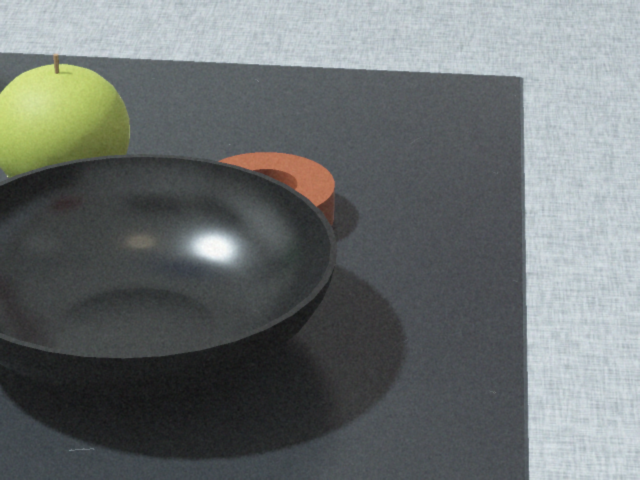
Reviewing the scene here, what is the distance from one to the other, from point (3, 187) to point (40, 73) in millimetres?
90

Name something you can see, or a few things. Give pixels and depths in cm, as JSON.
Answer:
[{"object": "bowl", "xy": [154, 272], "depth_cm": 95.3}]

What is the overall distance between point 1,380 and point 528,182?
6.591 ft

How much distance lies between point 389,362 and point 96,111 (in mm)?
211

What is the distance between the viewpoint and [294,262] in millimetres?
925

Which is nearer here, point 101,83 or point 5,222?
point 5,222

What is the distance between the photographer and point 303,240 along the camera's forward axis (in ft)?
3.037

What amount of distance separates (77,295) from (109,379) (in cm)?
12.2

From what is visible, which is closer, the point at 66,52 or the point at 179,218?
the point at 179,218

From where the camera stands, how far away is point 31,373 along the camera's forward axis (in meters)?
0.831

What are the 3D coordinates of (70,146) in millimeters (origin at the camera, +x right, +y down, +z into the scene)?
(-124, -47, 988)

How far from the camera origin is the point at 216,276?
946 mm

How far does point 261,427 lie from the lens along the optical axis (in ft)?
2.790

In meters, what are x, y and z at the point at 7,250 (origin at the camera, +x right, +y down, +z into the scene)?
(-0.147, 0.005, 0.936)

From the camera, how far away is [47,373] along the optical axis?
825 millimetres

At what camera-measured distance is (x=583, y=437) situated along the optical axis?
228.8cm

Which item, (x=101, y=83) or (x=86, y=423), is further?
(x=101, y=83)

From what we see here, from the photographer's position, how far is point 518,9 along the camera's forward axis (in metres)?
3.383
